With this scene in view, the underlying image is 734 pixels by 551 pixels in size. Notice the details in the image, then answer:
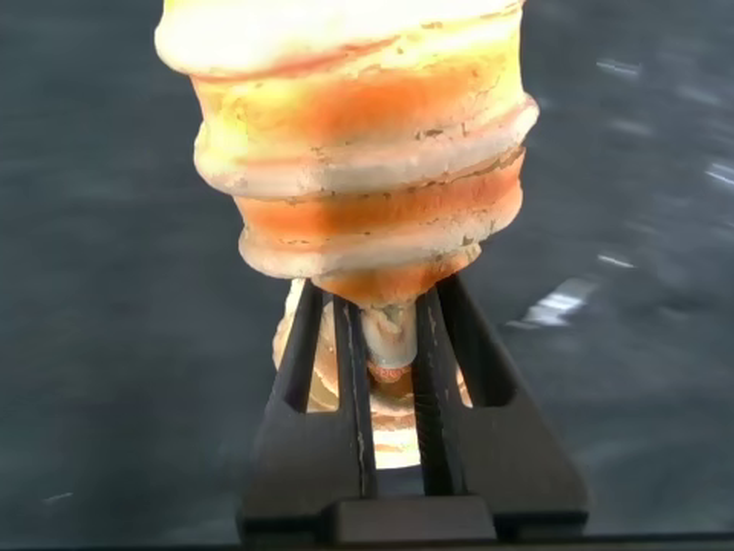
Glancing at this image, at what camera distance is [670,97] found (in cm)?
22.8

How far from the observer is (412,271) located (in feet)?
0.295

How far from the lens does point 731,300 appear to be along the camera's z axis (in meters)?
0.306

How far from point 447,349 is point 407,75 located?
0.148 feet

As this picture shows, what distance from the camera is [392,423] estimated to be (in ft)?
0.342

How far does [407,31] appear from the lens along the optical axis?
0.221 ft

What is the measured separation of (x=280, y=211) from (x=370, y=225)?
0.015 meters

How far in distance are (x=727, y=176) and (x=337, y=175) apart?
0.265 m

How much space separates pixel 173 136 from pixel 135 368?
10.2cm

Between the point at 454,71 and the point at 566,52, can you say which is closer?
the point at 454,71

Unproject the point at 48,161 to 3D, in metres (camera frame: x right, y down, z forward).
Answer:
(-0.111, -0.040, 0.163)

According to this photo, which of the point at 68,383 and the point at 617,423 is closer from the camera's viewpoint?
the point at 68,383

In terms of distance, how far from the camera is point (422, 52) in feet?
0.228

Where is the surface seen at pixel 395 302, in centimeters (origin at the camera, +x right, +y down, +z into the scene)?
(0.5, 0.5, 9.3)

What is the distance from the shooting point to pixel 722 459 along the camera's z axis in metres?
0.385

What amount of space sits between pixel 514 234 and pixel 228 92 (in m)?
0.186

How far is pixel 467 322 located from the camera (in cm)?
9.4

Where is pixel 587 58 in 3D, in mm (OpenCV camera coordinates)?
(90, -89, 207)

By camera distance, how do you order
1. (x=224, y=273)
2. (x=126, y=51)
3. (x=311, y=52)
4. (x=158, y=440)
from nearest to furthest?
1. (x=311, y=52)
2. (x=126, y=51)
3. (x=224, y=273)
4. (x=158, y=440)

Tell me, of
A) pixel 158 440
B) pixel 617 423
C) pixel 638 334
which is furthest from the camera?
pixel 617 423

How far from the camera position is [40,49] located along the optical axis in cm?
14.9

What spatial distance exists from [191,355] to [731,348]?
32.8cm

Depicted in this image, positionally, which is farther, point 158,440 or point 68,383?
point 158,440
